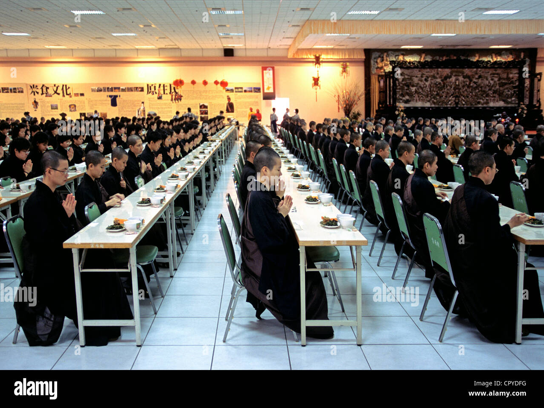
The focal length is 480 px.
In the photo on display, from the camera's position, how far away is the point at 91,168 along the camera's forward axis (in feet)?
14.5

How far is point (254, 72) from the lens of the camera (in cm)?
2214

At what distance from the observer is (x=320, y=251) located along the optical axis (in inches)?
162

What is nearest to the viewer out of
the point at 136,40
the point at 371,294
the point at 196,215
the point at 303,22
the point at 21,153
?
the point at 371,294

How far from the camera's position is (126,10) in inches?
484

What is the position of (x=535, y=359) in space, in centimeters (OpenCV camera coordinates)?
(177, 104, 326)

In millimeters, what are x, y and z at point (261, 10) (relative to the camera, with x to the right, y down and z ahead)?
(-267, -5023, 12577)

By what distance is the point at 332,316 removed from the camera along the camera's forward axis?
4.00 meters

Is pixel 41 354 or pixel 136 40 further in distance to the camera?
pixel 136 40

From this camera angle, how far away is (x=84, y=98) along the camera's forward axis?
21.8 m

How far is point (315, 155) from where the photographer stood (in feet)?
32.4

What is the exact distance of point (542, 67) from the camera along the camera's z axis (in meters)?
22.7

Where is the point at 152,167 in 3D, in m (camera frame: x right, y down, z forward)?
(-1.77, -0.54, 7.14)

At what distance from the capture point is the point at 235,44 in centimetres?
1987

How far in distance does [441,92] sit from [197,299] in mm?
19917

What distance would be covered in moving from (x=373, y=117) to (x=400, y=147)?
17.4m

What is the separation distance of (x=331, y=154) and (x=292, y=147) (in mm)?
5905

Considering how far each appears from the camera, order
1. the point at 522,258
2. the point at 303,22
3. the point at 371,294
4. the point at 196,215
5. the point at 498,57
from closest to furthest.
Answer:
the point at 522,258 → the point at 371,294 → the point at 196,215 → the point at 303,22 → the point at 498,57

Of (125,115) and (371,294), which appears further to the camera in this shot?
(125,115)

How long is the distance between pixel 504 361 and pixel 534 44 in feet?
68.1

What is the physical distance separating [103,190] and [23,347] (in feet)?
5.80

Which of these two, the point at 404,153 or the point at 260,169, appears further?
the point at 404,153

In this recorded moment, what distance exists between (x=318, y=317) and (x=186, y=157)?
5.61 meters
